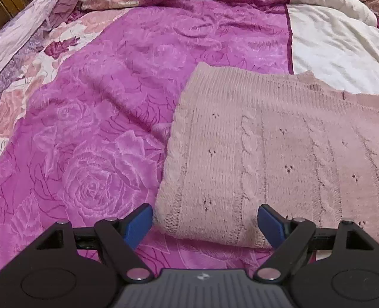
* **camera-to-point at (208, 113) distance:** 23.5 centimetres.
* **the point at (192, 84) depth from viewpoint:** 27.0 centimetres.
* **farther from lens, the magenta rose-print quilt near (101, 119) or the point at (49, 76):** The point at (49, 76).
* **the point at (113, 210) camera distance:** 19.1 centimetres.
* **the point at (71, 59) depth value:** 36.7 centimetres.
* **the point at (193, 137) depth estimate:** 21.6 centimetres.
